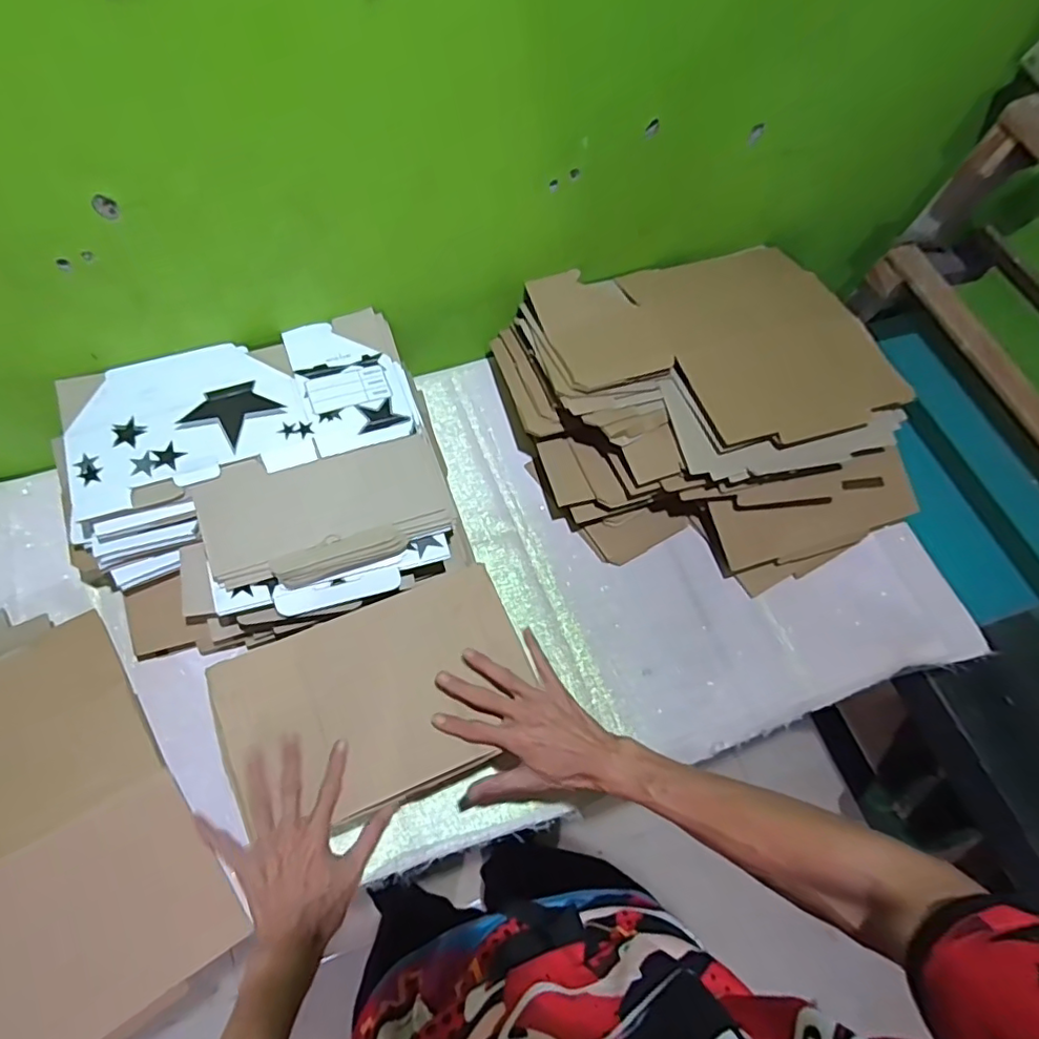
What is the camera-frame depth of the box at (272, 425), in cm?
68.4
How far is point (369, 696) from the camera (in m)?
0.610
